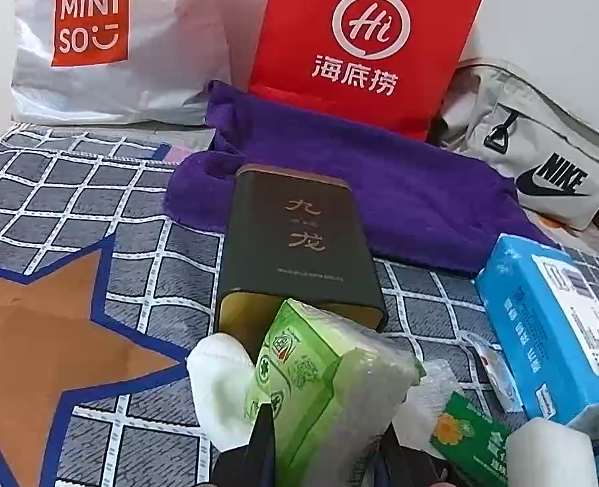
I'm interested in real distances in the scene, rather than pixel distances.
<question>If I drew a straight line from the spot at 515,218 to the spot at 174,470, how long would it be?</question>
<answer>40.8 cm</answer>
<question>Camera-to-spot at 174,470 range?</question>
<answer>15.5 cm</answer>
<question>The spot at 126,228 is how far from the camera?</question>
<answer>27.7 cm</answer>
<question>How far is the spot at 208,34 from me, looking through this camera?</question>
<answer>37.9 cm</answer>
